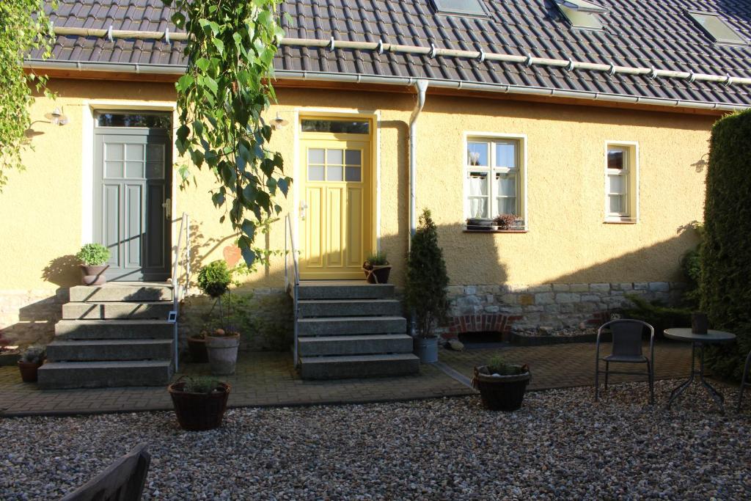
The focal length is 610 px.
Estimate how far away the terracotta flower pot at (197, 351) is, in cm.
751.2
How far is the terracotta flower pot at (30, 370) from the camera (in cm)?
650.0
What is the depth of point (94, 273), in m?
7.395
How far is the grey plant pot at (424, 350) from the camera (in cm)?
774.6
